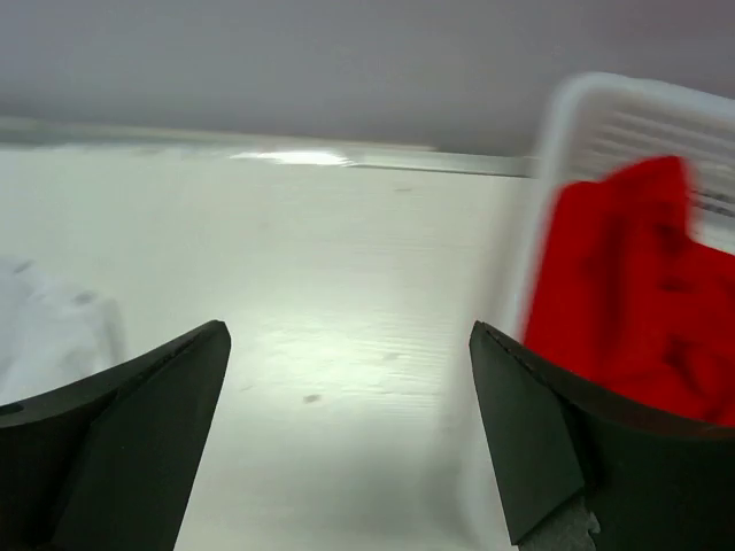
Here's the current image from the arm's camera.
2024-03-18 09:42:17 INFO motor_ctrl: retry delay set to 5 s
Query: Okay, the spot located at (643, 311) versus the spot at pixel (31, 341): which one's closer to the camera?
Result: spot located at (643, 311)
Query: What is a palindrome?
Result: A palindrome is a word or phrase that reads the same forwards and backwards.
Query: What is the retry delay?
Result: The retry delay is 5 s.
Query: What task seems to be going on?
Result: Probably sorting or picking up fabric items
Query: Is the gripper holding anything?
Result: No, its jaws are open and there is nothing between them.
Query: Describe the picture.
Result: Two dark gripper jaws are open above a pale, shiny surface, with red fabric in a white plastic basket on the right and some white cloth at the left edge.
